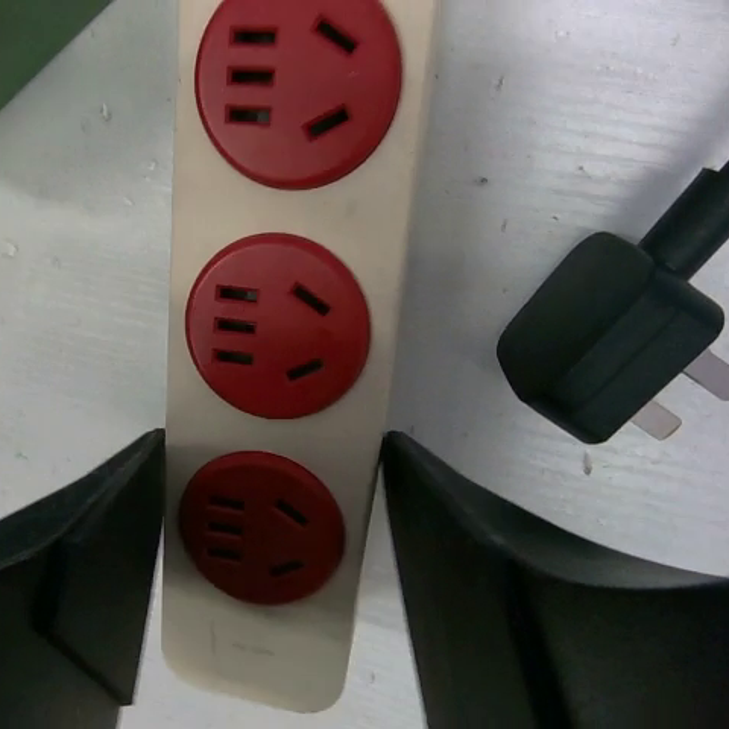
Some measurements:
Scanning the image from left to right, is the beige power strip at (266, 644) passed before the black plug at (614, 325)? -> yes
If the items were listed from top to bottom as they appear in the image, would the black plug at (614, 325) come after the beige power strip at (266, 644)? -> no
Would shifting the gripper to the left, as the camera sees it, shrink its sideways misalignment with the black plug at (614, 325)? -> no
